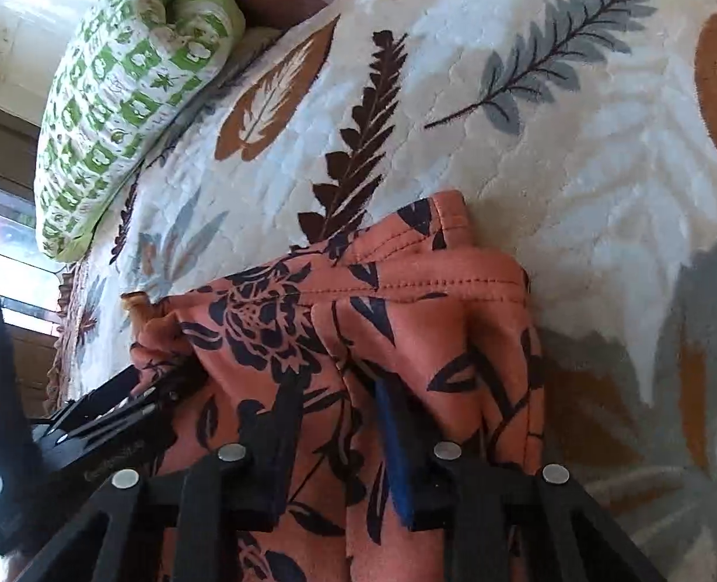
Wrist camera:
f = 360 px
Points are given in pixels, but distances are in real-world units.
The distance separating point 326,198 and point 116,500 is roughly 17.9 cm.
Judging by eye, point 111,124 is 31.0 cm from the camera.
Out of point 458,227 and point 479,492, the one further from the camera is point 458,227.
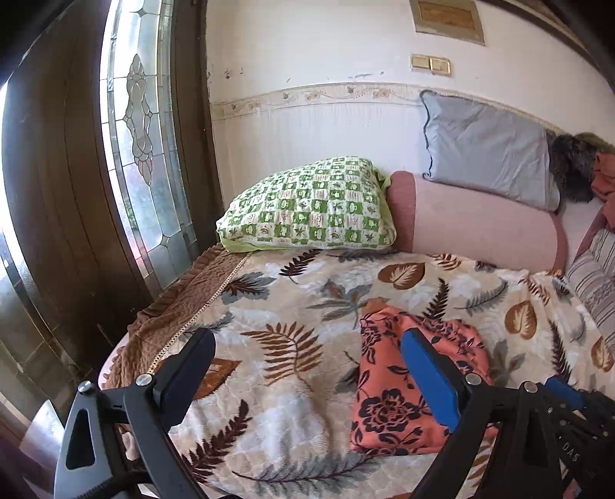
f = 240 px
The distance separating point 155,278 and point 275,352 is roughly 77.4 cm.
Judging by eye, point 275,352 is 39.8 cm from the camera.
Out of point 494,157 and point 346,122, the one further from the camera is point 346,122.
